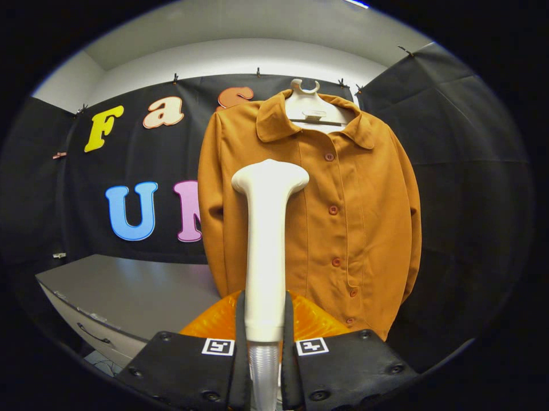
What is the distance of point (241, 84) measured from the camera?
86.5cm

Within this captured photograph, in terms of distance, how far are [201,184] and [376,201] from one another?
315 millimetres

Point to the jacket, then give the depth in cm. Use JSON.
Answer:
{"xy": [348, 217], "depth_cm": 30.7}

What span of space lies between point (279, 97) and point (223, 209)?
27.1cm

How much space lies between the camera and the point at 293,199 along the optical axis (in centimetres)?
30.1

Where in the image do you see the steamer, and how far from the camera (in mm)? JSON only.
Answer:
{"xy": [265, 251], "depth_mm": 136}

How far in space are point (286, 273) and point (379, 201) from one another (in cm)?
22.6

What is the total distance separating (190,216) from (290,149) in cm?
67.1

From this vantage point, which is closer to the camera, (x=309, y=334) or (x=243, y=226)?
(x=309, y=334)

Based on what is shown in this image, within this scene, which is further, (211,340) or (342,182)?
(342,182)

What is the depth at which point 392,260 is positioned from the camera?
301mm

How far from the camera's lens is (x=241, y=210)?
29.1 centimetres

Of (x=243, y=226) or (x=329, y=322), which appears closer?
(x=329, y=322)

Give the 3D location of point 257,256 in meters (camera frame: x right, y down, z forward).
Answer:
(-0.013, 0.044, 0.135)

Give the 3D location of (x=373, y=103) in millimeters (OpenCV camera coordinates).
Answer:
(634, -751, 898)

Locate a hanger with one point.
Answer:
(310,108)

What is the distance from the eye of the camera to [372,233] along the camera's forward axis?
309 mm

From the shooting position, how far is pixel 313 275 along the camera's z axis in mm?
289

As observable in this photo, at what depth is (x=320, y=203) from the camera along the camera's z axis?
303 millimetres

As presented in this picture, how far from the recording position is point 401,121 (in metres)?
0.698
